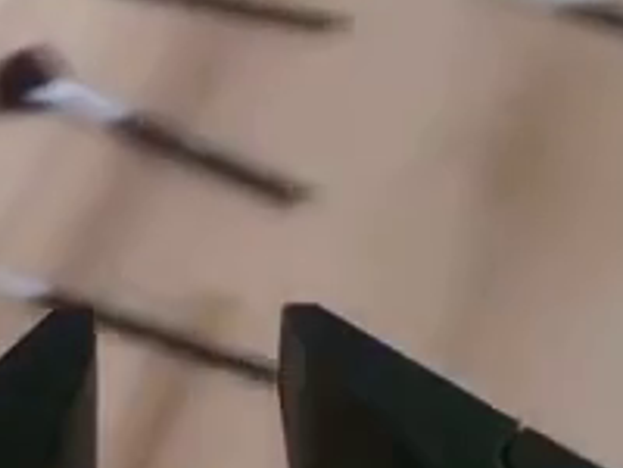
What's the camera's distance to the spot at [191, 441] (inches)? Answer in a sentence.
The spot at [191, 441] sits 12.9 inches from the camera.
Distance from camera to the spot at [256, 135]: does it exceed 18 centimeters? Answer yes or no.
yes
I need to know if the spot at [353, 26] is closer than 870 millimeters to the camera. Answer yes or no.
yes
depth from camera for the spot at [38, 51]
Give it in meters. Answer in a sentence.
Along the camera's viewing axis, the spot at [38, 51] is 0.426 meters out.
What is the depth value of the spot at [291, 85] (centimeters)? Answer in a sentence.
Seen from the camera, the spot at [291, 85] lies at a depth of 40.9 centimeters.
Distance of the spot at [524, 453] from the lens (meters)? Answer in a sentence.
Seen from the camera, the spot at [524, 453] lies at a depth of 0.076 meters.
